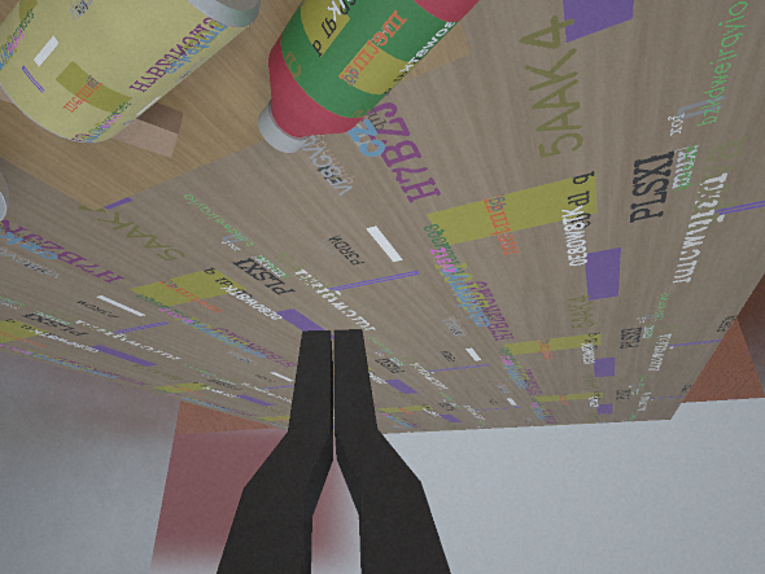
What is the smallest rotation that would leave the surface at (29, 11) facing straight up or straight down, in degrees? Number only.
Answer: 64
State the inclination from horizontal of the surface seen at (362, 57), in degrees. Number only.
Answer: 8
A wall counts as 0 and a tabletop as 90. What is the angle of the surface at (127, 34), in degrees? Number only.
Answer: 85
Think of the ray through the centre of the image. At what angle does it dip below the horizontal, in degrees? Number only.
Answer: 26
